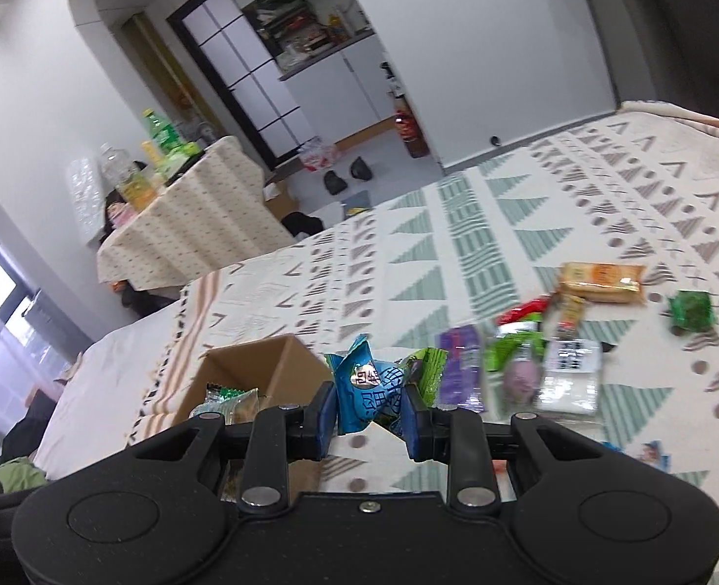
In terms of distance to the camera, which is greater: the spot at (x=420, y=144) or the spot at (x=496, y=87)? the spot at (x=420, y=144)
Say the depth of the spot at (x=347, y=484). 0.31 m
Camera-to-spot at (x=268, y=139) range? 3.17 m
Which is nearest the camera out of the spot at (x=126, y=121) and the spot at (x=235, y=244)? the spot at (x=235, y=244)
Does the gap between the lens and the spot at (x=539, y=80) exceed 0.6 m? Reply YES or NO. YES
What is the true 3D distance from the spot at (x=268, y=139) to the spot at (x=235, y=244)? 2.61 m
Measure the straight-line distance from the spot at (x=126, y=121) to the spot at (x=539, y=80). 1.92 m
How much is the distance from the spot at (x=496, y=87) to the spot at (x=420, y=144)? 0.62 m
